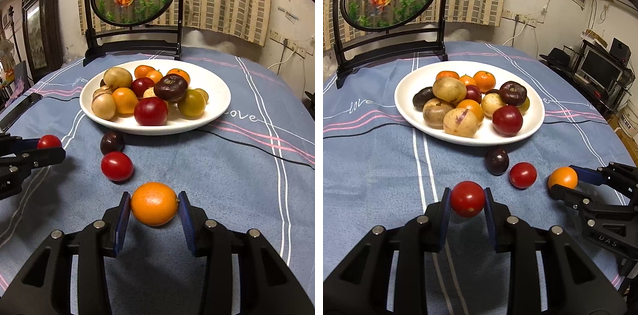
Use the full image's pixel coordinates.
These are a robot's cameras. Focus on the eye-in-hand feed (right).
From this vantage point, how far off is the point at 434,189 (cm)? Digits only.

15.1

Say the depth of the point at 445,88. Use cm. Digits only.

16.3

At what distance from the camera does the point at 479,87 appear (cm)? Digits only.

25.2

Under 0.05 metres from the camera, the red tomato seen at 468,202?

No

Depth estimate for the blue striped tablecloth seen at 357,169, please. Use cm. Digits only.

14.0

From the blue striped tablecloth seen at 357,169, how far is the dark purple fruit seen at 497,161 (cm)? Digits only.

17.3

